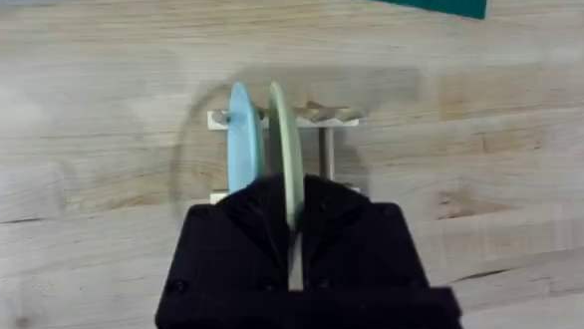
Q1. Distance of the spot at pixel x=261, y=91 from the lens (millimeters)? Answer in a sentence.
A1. The spot at pixel x=261, y=91 is at a depth of 312mm.

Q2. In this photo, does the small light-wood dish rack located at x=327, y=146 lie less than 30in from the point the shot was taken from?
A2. Yes.

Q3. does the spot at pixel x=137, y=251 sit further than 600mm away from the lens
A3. No.

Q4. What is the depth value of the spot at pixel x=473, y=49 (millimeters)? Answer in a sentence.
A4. From the lens, the spot at pixel x=473, y=49 is about 333mm away.

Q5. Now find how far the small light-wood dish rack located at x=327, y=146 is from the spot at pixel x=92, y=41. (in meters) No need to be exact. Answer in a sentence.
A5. The estimated distance from the small light-wood dish rack located at x=327, y=146 to the spot at pixel x=92, y=41 is 0.21m.

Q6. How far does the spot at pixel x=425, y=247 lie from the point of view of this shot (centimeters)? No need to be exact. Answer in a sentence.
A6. The distance between the lens and the spot at pixel x=425, y=247 is 34cm.

